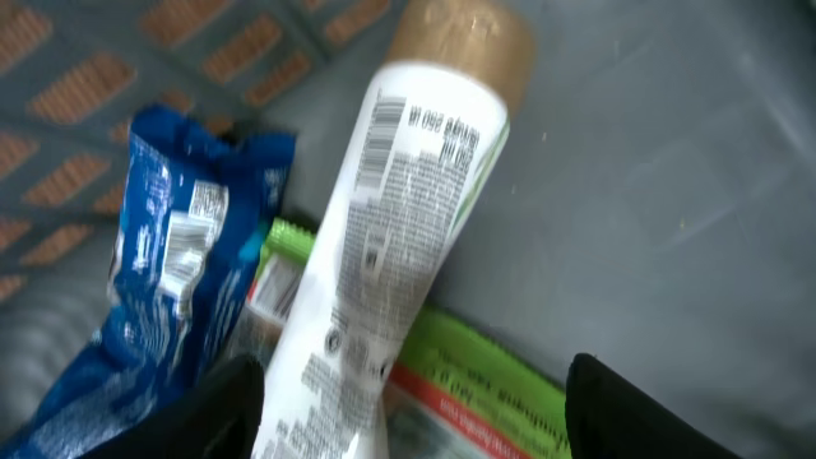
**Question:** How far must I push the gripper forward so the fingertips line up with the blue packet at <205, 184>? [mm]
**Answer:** ~61 mm

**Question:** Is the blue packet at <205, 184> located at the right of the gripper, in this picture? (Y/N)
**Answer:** N

